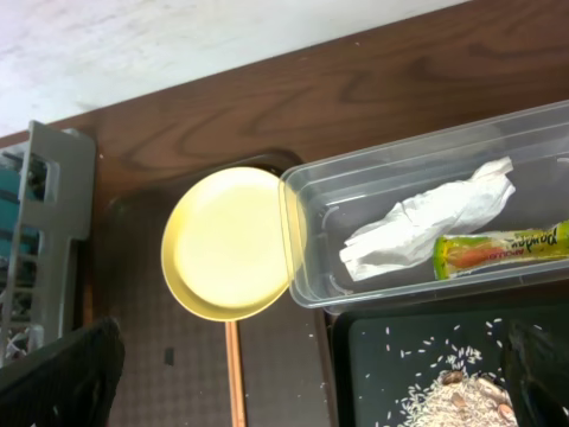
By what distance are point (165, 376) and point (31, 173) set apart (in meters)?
0.30

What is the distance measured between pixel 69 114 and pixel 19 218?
0.24 meters

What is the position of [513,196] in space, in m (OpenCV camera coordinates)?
(0.239, -0.018, 0.385)

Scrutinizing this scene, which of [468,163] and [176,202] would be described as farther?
[176,202]

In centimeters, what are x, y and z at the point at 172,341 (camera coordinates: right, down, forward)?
(-13.4, 15.3, 47.0)

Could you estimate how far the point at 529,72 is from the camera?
1.371 ft

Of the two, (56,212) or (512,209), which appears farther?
(56,212)

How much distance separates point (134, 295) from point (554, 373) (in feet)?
1.65

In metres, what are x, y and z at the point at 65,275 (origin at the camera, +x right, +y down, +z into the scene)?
(-0.282, 0.080, 0.512)

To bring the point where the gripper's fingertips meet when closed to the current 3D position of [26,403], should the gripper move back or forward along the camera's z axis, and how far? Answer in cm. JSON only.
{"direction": "back", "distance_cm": 2.7}

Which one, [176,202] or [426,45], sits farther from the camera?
[176,202]

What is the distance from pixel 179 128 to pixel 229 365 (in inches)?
12.99

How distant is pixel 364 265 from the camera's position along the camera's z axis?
0.40 metres

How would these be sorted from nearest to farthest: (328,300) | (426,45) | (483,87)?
(328,300) < (483,87) < (426,45)

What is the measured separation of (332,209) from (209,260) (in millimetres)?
166

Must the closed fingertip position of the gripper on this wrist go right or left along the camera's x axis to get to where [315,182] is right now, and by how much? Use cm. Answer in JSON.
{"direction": "right", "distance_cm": 2.8}

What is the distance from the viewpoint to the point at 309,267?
382mm

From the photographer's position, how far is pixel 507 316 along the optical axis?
35.8 centimetres

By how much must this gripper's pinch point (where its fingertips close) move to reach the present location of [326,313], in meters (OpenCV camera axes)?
(0.041, 0.075, 0.324)

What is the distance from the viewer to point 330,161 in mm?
381

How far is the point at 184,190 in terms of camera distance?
0.53 metres

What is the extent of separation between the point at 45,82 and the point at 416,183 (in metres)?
0.53

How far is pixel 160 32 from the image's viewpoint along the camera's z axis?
0.49 metres

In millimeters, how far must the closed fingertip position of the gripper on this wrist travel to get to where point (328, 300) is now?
256

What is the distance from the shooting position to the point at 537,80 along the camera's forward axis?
41.2 centimetres

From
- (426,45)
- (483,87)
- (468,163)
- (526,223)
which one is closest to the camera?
(526,223)

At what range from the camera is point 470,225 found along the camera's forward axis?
0.38 metres
